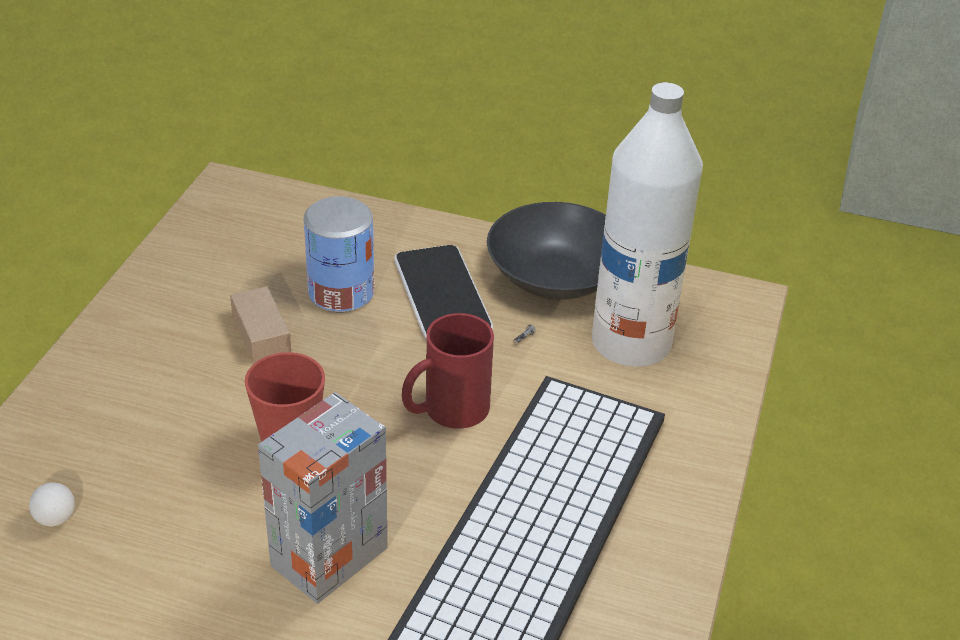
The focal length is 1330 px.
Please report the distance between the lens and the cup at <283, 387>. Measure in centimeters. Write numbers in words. One hundred thirty centimetres.
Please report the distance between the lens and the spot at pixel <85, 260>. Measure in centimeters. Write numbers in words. Two hundred ninety-six centimetres.
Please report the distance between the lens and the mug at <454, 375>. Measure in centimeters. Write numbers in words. One hundred twenty-nine centimetres.
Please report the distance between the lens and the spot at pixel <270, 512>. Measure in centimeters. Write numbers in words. One hundred fourteen centimetres.
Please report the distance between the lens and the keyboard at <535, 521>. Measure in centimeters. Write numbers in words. One hundred twenty-three centimetres.
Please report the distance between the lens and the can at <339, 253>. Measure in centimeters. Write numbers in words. One hundred forty-one centimetres.
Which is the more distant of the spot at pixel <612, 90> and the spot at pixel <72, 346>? The spot at pixel <612, 90>.
